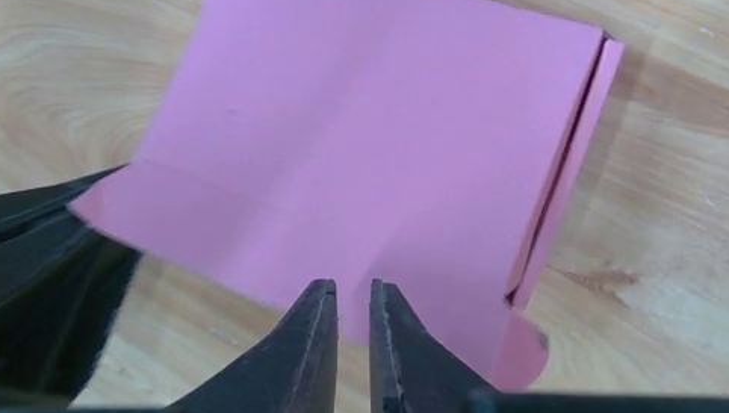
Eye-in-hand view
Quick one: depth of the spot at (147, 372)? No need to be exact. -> 10 inches.
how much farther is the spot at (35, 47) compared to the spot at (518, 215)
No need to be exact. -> 3 inches.
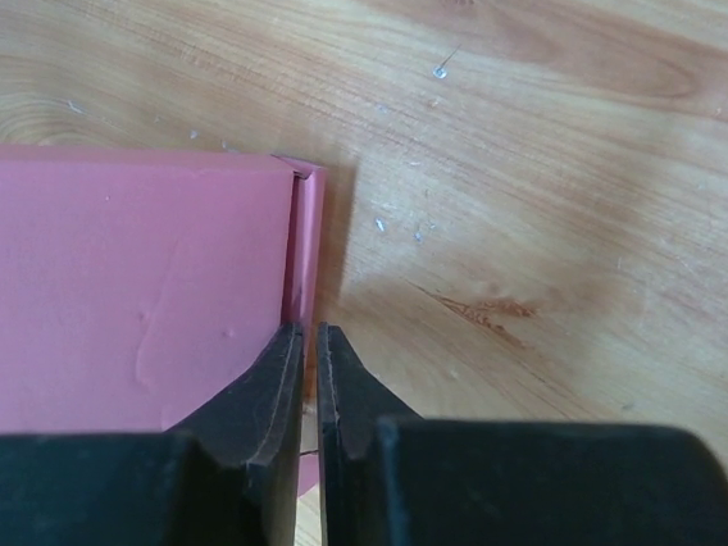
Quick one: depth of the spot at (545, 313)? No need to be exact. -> 5 inches.
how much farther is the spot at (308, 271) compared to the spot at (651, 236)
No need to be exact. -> 1 inch.
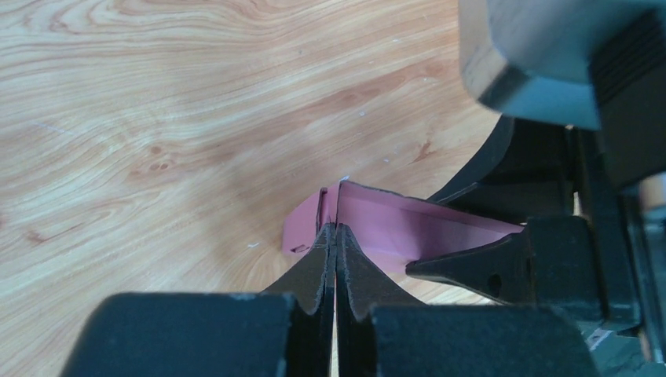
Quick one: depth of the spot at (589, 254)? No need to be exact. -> 3 inches.
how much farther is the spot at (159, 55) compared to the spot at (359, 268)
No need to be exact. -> 5 inches.
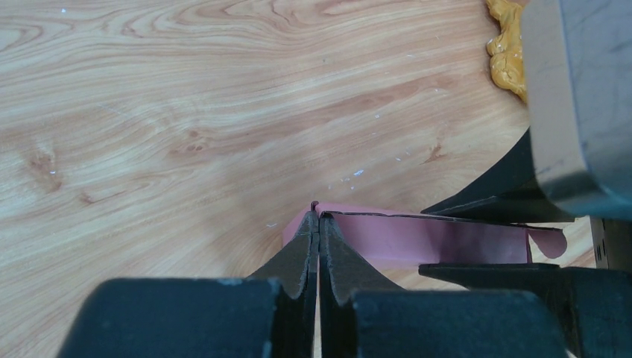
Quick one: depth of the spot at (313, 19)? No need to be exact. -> 11 inches.
